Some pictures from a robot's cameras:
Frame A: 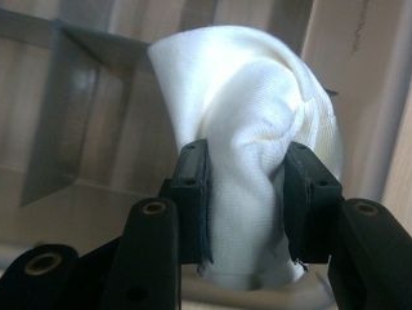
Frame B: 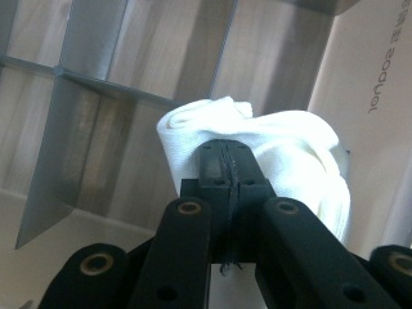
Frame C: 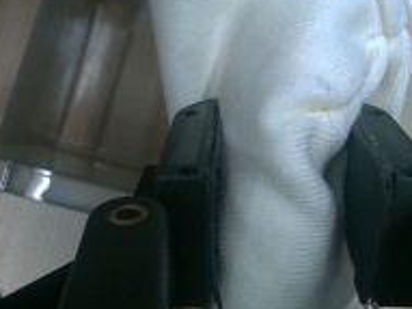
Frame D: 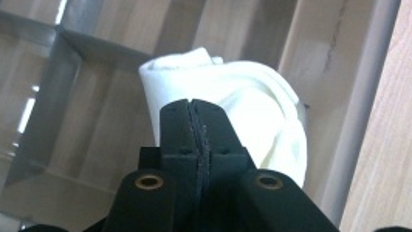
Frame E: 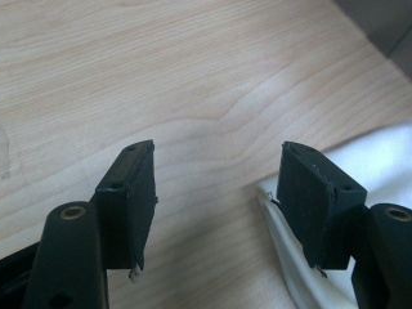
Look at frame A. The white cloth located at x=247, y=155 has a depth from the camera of 3.4 inches.
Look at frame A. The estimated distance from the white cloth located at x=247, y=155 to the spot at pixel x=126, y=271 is 1.9 inches.
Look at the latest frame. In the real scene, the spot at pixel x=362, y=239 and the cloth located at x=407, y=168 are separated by 3.8 inches, point to point.
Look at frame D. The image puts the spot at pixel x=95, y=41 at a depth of 5.8 inches.
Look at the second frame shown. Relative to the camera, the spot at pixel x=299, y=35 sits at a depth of 6.1 inches.
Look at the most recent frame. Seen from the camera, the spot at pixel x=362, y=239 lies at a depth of 2.9 inches.
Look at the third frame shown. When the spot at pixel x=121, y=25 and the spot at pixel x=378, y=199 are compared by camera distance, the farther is the spot at pixel x=121, y=25.
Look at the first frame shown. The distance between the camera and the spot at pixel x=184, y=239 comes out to 3.2 inches.
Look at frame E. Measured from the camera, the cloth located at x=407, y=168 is 5.7 inches away.
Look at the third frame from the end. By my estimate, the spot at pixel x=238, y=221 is 3.6 inches from the camera.
